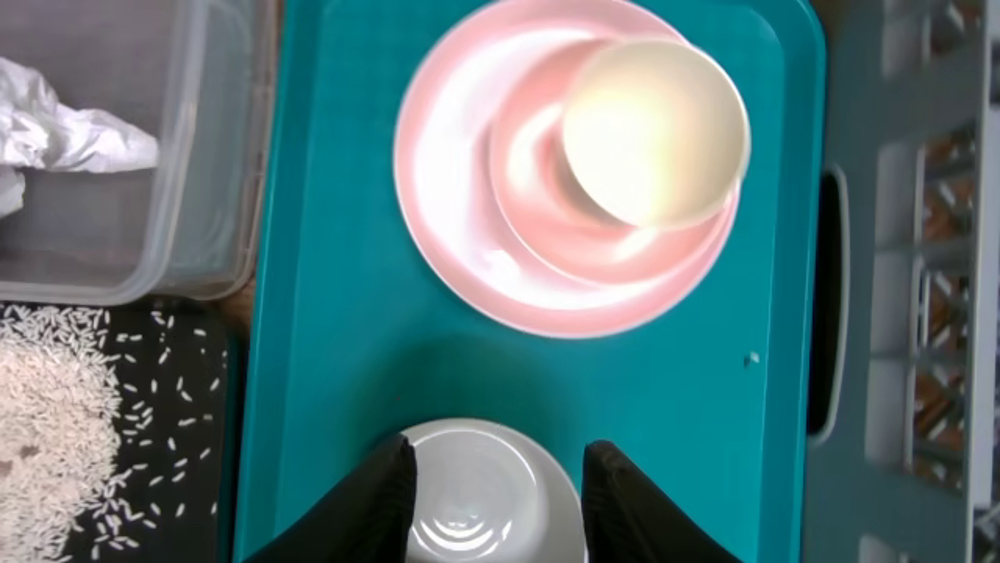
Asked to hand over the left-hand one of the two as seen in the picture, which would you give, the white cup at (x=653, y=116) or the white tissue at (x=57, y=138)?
The white tissue.
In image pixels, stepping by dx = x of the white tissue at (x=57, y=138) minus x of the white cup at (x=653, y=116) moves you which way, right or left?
Left.
